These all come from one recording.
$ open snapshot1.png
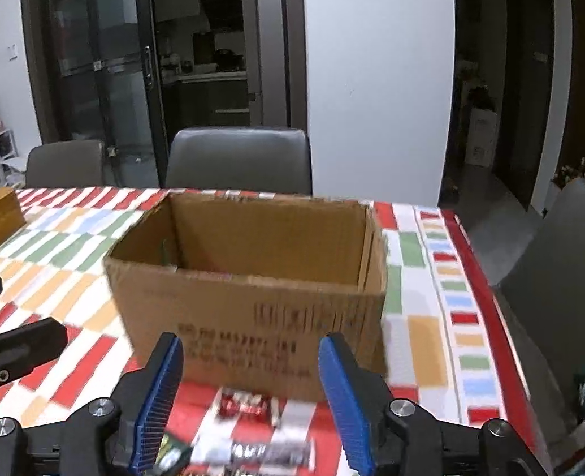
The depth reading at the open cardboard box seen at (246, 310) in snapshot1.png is 253 mm.
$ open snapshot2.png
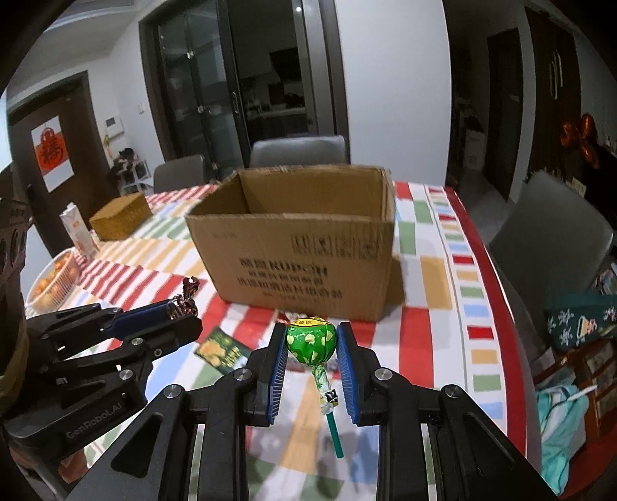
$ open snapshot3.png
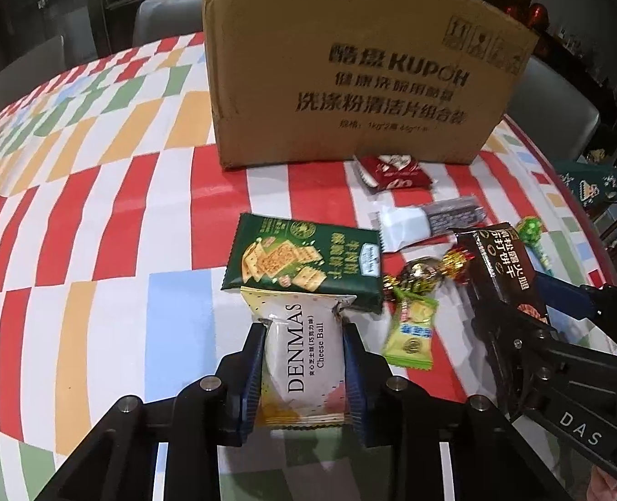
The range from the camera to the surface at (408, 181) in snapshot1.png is 1433 mm.
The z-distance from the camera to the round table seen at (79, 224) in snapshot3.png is 156 mm.
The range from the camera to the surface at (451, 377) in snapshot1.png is 334 mm.
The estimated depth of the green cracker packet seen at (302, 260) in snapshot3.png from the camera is 145 mm.
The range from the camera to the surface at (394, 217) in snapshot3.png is 167 mm.
